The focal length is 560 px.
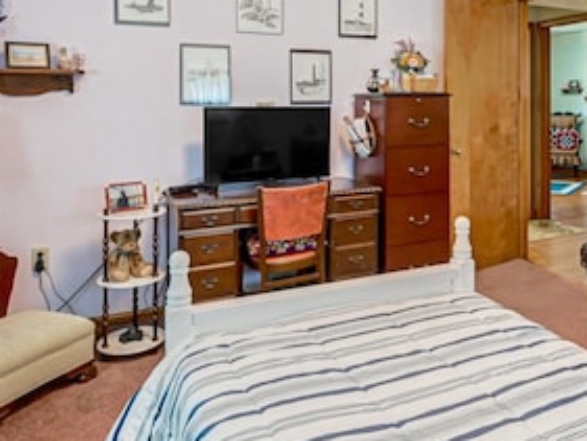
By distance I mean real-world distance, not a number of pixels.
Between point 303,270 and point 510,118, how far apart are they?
2.19 m

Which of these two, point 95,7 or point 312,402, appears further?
point 95,7

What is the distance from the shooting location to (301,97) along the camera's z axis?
12.7ft

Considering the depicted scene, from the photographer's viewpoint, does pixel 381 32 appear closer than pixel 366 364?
No

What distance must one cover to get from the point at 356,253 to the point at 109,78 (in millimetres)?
1839

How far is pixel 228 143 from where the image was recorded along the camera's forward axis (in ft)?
11.4

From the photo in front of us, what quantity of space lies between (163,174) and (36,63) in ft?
3.02

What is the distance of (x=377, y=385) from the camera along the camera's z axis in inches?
56.2

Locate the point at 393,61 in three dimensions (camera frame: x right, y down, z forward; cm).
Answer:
(76, -120, 404)

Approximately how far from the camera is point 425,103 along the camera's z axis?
12.0 feet

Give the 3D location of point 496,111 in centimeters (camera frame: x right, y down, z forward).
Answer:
(165, -88, 425)

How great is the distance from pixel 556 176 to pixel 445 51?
5.94 meters

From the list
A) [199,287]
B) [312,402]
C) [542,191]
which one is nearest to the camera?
[312,402]

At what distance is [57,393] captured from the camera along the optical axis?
2969 millimetres

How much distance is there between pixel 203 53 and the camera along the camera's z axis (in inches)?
143

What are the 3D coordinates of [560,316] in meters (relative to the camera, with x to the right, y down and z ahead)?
(1.66, 0.60, 3.33)

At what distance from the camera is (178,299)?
187 centimetres

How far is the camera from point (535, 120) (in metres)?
5.67

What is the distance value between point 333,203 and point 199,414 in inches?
90.4

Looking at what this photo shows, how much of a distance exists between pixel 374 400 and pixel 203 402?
39 cm

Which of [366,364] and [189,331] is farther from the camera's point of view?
[189,331]

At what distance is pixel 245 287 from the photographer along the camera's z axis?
3651 millimetres

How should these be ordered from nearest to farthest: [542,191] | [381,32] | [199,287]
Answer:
[199,287] < [381,32] < [542,191]
